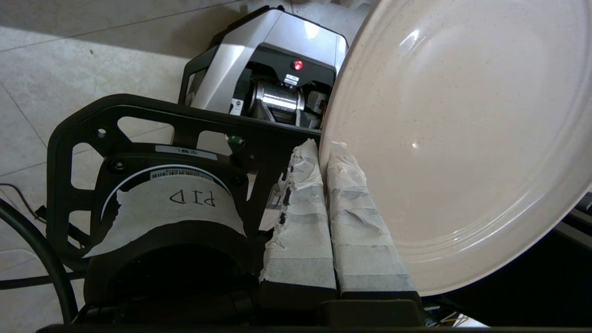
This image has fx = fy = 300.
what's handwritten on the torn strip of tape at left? Upside-down letters that look like "PID"
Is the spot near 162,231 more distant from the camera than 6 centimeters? Yes
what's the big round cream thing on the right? It's a glossy cream plate or shallow dish.
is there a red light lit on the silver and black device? Yes, a small red light is glowing on it.
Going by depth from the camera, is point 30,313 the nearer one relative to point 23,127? No
